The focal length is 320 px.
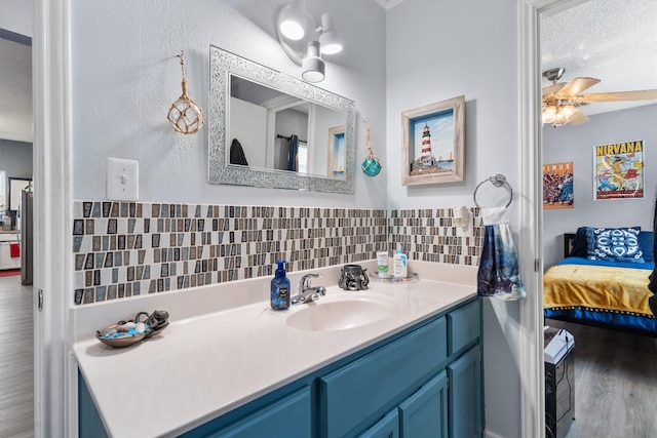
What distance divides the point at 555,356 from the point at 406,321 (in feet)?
3.56

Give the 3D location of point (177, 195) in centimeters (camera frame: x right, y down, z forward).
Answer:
(-51, -8, 106)

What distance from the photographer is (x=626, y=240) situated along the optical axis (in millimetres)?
3607

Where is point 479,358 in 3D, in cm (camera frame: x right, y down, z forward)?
(70, 64, 146)

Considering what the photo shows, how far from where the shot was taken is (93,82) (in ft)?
2.96

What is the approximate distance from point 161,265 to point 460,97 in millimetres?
1502

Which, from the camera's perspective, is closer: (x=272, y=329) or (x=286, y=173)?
(x=272, y=329)

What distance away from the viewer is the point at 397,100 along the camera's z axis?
185cm

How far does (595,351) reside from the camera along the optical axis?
8.68 ft

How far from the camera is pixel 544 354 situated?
5.10 feet

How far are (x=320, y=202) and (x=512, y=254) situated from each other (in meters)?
0.88

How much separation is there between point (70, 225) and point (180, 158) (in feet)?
1.20

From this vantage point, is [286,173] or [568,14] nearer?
[286,173]

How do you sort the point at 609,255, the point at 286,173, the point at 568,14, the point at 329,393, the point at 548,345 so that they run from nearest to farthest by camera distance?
1. the point at 329,393
2. the point at 286,173
3. the point at 548,345
4. the point at 568,14
5. the point at 609,255

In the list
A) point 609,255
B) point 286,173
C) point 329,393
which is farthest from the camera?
point 609,255

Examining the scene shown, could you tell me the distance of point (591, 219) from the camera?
4164 mm

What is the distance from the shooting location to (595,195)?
4129 mm

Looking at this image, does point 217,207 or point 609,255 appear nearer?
point 217,207

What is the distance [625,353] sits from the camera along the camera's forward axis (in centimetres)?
259

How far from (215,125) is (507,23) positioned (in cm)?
138

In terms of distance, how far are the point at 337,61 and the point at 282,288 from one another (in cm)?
118

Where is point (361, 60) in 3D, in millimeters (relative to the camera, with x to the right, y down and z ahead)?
(185, -885, 1761)

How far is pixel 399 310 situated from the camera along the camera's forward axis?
3.75 feet
